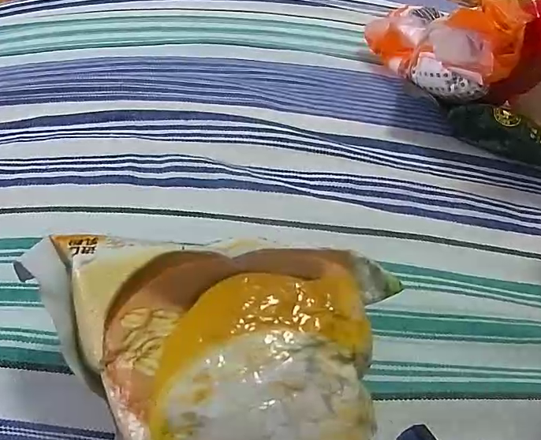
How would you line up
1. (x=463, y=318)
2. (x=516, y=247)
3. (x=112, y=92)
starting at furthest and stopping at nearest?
1. (x=112, y=92)
2. (x=516, y=247)
3. (x=463, y=318)

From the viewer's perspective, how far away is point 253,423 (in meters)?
0.071

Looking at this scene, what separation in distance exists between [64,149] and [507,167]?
0.196 m

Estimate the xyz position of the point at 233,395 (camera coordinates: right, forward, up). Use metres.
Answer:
(-0.006, 0.072, -0.027)

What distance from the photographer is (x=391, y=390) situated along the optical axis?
0.406 ft

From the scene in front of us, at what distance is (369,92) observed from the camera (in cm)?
23.8

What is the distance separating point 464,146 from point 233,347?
7.10 inches

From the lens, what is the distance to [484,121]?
0.663 ft

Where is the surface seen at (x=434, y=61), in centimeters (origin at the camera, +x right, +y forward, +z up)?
(7.8, 21.1, 7.6)

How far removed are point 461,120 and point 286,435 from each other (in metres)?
0.182

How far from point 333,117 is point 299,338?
15.4 centimetres

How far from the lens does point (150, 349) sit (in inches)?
3.10

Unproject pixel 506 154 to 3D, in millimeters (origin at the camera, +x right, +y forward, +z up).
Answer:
(113, 212, 35)

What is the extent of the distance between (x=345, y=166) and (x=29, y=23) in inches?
9.13

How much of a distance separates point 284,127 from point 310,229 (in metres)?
0.059

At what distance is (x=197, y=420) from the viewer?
0.233 ft

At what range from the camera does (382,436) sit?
0.114m

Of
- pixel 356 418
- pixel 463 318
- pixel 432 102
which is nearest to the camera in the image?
pixel 356 418

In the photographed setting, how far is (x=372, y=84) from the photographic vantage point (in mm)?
245

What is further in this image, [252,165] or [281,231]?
[252,165]

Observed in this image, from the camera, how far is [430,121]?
0.743ft

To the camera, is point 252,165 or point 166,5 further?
point 166,5

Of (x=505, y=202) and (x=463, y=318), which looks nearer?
(x=463, y=318)
